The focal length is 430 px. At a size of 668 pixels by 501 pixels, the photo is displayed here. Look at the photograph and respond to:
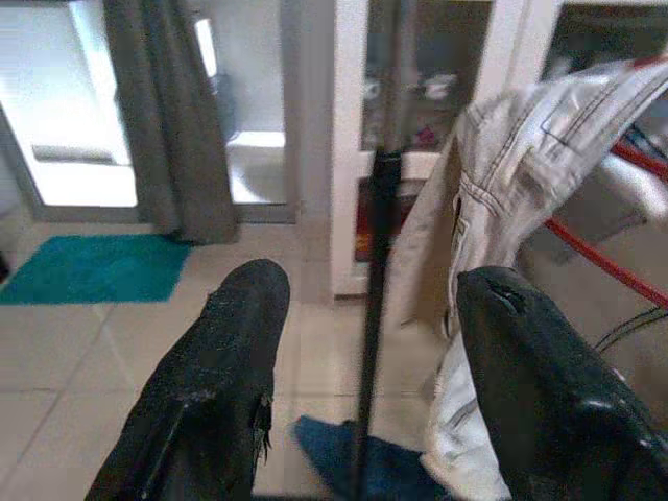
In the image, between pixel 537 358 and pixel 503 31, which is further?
pixel 503 31

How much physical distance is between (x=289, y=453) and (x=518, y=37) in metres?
0.927

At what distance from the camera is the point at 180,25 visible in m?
0.977

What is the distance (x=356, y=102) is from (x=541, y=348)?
0.870 m

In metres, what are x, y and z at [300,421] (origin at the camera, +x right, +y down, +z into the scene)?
(-0.083, 0.362, 0.893)

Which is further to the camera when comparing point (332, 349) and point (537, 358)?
point (332, 349)

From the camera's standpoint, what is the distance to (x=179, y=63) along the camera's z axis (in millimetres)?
1006

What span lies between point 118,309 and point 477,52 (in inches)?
42.03

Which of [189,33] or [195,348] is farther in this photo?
[189,33]

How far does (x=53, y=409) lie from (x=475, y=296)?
1098 mm

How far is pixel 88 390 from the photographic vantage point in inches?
37.05

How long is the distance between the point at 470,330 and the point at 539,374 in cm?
2.6

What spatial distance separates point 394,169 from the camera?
1.060 ft

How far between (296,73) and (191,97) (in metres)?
0.294

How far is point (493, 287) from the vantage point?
8.4 centimetres

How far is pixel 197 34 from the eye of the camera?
1013 mm

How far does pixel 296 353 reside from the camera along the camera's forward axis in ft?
3.388

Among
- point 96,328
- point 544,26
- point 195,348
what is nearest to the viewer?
point 195,348

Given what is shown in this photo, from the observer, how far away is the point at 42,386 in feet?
3.121

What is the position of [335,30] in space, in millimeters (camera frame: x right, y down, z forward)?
(-7, -416, 807)

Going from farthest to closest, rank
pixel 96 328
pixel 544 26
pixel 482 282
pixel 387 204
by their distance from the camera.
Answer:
pixel 96 328 → pixel 544 26 → pixel 387 204 → pixel 482 282

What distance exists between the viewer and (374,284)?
0.404 m

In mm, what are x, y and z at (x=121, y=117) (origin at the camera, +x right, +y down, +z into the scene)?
(-559, -338, 1085)
